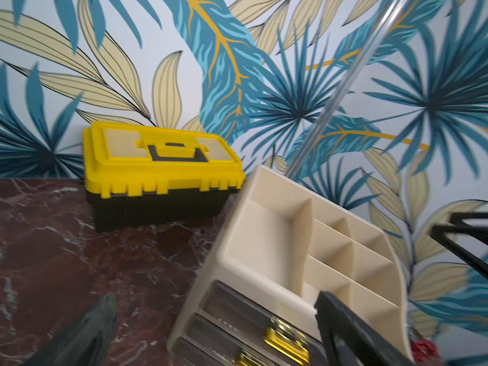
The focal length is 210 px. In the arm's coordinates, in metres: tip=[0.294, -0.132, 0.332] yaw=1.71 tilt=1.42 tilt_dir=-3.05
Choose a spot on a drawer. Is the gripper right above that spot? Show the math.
Drawer: at (235, 313)
Where the gripper would land: below the picture
Error right in the picture ≈ 0.067 m
Error up in the picture ≈ 0.056 m
Picture right, in the arm's axes = (cos(yaw), sin(yaw)) = (cos(1.71), sin(1.71)) = (-0.139, 0.990)
Picture up, in the arm's axes = (-sin(yaw), cos(yaw)) = (-0.990, -0.139)
Move = error right * picture right + error up * picture up = 0.067 * (-0.139, 0.990) + 0.056 * (-0.990, -0.139) = (-0.065, 0.059) m
Target = tip + move = (0.294, -0.132) + (-0.065, 0.059) = (0.229, -0.073) m
Distance to move = sqrt((-0.065)^2 + 0.059^2) = 0.088 m
Lined up (within 0.02 m)? 0.088 >= 0.02, so no
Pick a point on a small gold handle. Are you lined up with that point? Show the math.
Small gold handle: at (284, 337)
Where the gripper would land: below the picture
Error right in the picture ≈ 0.116 m
Error up in the picture ≈ 0.037 m
Picture right, in the arm's axes = (cos(yaw), sin(yaw)) = (cos(1.71), sin(1.71)) = (-0.139, 0.990)
Picture up, in the arm's axes = (-sin(yaw), cos(yaw)) = (-0.990, -0.139)
Move = error right * picture right + error up * picture up = 0.116 * (-0.139, 0.990) + 0.037 * (-0.990, -0.139) = (-0.053, 0.110) m
Target = tip + move = (0.294, -0.132) + (-0.053, 0.110) = (0.241, -0.022) m
Distance to move = sqrt((-0.053)^2 + 0.110^2) = 0.122 m
Lined up (within 0.02 m)? 0.122 >= 0.02, so no
